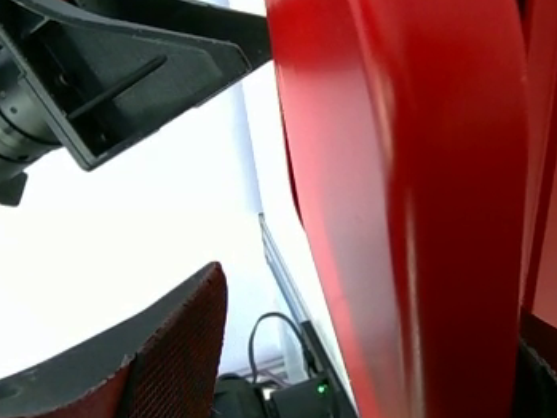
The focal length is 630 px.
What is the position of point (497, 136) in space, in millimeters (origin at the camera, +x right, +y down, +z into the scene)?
(23, -8, 64)

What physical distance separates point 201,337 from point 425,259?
0.199ft

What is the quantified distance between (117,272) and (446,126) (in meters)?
0.860

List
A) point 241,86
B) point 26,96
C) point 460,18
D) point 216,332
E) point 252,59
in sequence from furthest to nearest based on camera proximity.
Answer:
point 241,86
point 252,59
point 26,96
point 216,332
point 460,18

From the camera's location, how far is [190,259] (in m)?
0.906

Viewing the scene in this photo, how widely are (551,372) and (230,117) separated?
2.452 feet

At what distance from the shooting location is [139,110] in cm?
28.5

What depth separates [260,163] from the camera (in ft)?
2.624

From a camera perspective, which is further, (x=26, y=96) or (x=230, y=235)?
(x=230, y=235)

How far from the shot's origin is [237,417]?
1.990 feet

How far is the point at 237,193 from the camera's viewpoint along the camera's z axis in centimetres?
87.0

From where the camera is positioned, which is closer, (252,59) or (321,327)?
(252,59)

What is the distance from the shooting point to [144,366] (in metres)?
0.090

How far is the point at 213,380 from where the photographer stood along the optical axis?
0.129 m

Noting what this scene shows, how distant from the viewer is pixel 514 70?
0.206 feet

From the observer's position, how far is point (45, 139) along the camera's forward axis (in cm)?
34.2

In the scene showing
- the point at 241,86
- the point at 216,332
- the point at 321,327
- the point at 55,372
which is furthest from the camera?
the point at 241,86

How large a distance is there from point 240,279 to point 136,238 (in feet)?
0.558

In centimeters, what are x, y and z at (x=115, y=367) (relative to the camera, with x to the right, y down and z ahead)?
(-2.2, 2.2, 8.9)

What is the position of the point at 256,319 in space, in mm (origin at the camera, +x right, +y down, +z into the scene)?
(-33, 174, 998)

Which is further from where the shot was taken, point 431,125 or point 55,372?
point 55,372
